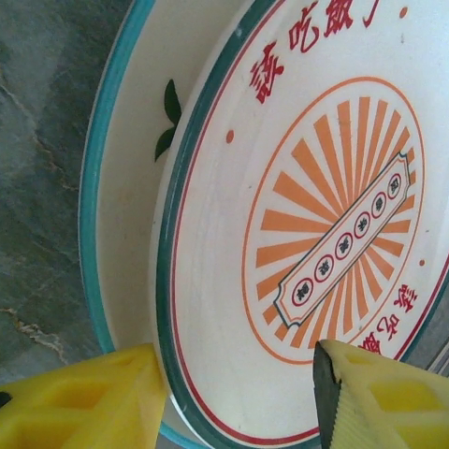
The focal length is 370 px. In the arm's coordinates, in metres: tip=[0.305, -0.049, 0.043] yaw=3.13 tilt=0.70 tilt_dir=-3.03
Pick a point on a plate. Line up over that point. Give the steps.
Plate: at (323, 175)
Going straight down, the gripper lands at: (207, 338)
Offset right in the image ≈ 0.054 m
Offset up in the image ≈ 0.036 m
Image right, in the arm's axes = (cos(yaw), sin(yaw)) = (cos(3.13), sin(3.13)) = (-1.000, 0.012)
Image up, in the arm's axes = (-sin(yaw), cos(yaw)) = (-0.012, -1.000)
Move = offset right × image right + offset up × image up = 0.054 × (-1.000, 0.012) + 0.036 × (-0.012, -1.000) = (-0.054, -0.035) m
Target = tip + move = (0.305, -0.049) + (-0.054, -0.035) = (0.251, -0.084) m
Distance to move = √((-0.054)² + (-0.035)²) = 0.064 m
Lined up already (within 0.02 m)? 0.064 ≥ 0.02, so no
